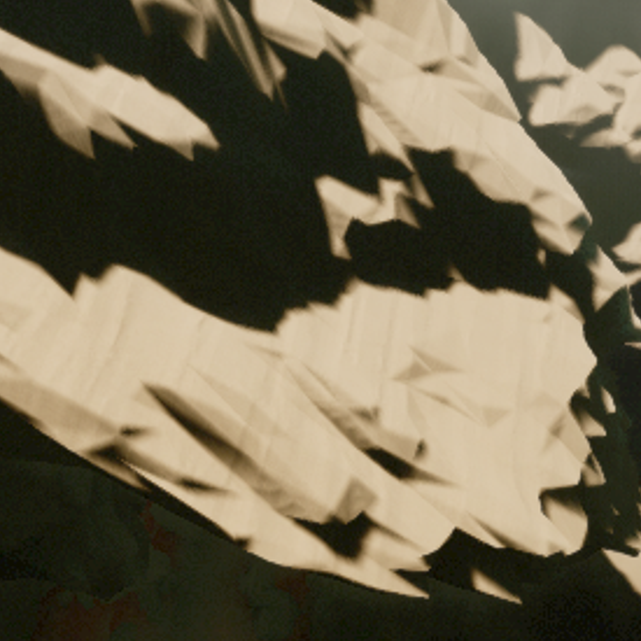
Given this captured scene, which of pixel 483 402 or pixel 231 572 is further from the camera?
pixel 231 572

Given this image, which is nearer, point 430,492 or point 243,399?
point 243,399

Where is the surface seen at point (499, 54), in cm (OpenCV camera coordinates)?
(1221, -1755, 5718)

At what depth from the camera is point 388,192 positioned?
16.6 metres

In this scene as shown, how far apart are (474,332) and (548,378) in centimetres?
187

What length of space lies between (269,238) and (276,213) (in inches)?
28.1

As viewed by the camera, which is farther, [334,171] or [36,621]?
[36,621]

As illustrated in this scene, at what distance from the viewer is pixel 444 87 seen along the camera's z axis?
1826 centimetres

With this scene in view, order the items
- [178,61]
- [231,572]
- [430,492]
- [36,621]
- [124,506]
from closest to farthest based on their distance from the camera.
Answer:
[430,492] → [178,61] → [124,506] → [36,621] → [231,572]

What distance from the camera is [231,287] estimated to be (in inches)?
565

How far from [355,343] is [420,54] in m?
7.39

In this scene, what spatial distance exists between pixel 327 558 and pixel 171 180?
7.47 metres

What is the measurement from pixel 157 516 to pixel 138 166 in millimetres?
23833

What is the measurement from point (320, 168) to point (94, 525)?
375 inches

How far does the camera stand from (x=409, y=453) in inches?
535

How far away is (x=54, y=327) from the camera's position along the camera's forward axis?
1253 centimetres

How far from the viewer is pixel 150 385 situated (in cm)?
1242

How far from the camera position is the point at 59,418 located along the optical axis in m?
11.9

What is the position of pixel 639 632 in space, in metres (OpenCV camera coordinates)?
(11.71, 11.51, 26.28)

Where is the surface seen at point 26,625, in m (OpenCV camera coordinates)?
(-8.05, 8.33, 18.77)

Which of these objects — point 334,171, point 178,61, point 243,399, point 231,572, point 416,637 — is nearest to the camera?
point 243,399

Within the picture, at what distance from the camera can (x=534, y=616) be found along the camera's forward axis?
85.3 feet

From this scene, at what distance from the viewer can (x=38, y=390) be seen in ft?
39.1
